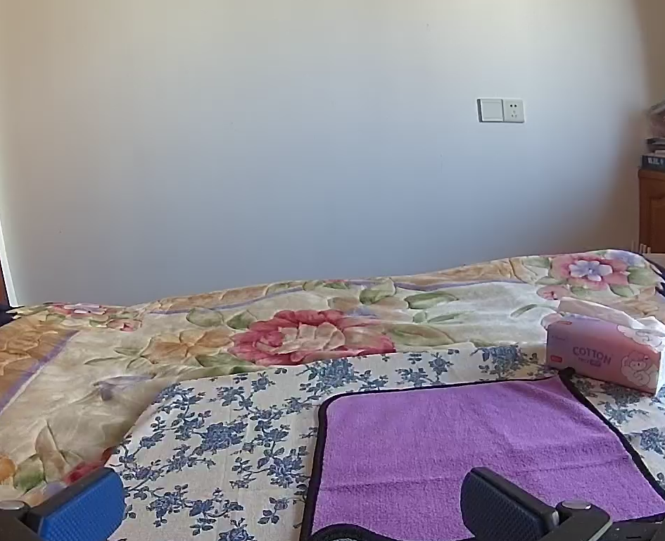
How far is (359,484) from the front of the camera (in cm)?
41.0

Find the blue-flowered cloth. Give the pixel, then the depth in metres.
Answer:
(220,461), 0.467 metres

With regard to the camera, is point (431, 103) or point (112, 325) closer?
point (112, 325)

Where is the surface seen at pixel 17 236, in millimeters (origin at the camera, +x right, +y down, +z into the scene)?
(-1261, -179, 1846)

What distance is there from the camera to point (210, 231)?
1876 millimetres

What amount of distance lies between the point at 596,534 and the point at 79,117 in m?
2.056

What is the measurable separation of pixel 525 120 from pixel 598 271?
3.090 ft

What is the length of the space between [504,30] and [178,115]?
1.236m

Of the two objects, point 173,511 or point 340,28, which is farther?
point 340,28

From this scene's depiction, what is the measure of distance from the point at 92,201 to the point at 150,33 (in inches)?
26.45

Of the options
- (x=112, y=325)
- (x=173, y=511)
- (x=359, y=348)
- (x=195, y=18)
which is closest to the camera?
(x=173, y=511)

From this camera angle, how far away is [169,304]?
3.614 feet

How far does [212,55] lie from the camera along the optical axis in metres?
1.746

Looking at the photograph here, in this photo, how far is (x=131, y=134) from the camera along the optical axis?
1.790m

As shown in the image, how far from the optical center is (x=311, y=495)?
0.398 m

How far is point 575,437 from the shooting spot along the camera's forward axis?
44.0 cm

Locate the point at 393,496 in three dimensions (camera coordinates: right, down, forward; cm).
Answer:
(5.1, 17.8, 39.0)

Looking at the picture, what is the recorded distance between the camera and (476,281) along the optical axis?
3.494 feet
